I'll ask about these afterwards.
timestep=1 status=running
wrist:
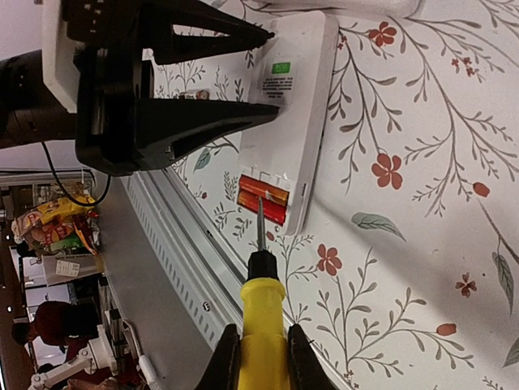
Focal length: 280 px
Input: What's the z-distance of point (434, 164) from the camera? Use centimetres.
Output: about 11.1 cm
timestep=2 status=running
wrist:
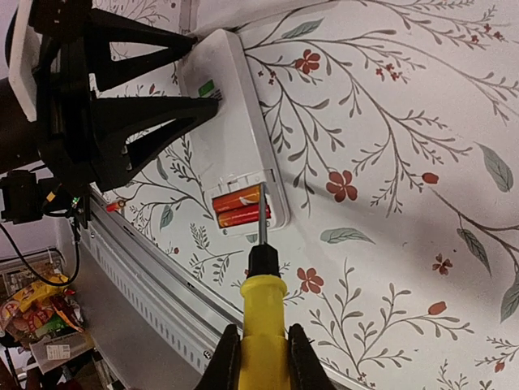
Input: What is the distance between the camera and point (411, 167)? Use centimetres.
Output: about 12.2 cm
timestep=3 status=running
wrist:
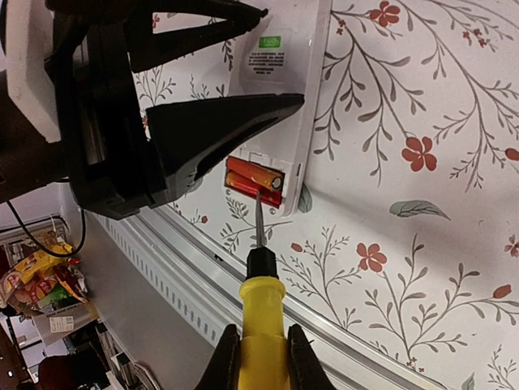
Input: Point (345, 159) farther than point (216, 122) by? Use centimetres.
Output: about 5.1 cm
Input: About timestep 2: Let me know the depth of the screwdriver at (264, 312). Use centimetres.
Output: about 9.2 cm
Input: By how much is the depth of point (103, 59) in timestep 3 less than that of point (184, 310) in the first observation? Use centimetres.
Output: 22.5 cm
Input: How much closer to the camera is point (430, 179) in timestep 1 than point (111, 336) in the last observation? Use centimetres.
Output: 46.5 cm
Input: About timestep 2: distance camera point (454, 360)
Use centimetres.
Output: about 11.3 cm
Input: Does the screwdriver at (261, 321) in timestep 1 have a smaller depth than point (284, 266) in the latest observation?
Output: yes
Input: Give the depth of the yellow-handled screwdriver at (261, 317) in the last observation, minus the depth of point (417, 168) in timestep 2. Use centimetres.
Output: -3.0 cm
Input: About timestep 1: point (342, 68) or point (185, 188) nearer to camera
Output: point (342, 68)
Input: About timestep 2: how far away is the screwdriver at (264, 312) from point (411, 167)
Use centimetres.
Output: about 9.6 cm
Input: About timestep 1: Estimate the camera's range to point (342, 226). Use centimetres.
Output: about 15.1 cm
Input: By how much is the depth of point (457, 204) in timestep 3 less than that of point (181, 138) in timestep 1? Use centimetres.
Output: 4.5 cm
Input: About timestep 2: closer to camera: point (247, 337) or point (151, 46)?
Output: point (247, 337)
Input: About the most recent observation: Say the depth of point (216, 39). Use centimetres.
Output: about 13.8 cm
